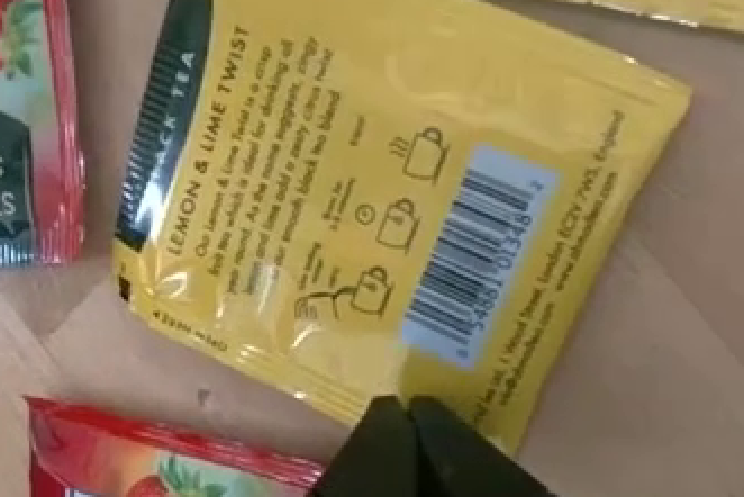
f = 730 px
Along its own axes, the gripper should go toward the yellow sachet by 0.3 centimetres to the left and 3.1 centimetres up.
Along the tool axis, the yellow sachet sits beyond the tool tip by 1.0 centimetres.
